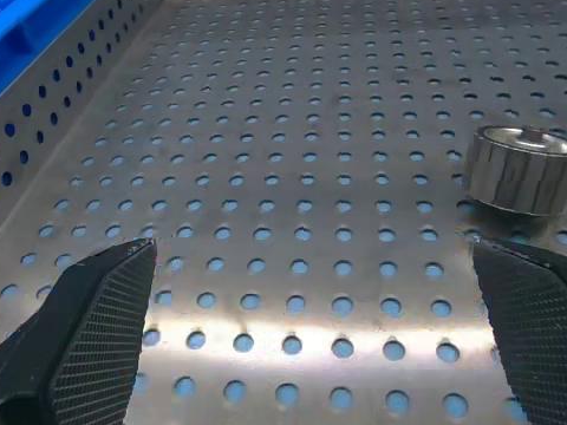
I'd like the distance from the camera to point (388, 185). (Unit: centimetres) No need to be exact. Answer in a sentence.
The distance from the camera to point (388, 185) comes out to 20 cm.
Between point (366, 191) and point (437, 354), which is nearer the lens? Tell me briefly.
Depth-wise, of point (437, 354) and point (366, 191), the nearer is point (437, 354).
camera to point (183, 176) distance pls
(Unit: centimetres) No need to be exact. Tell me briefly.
The camera is separated from point (183, 176) by 22 cm.
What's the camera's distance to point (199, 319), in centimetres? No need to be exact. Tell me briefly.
The z-distance from the camera to point (199, 319) is 16 cm.
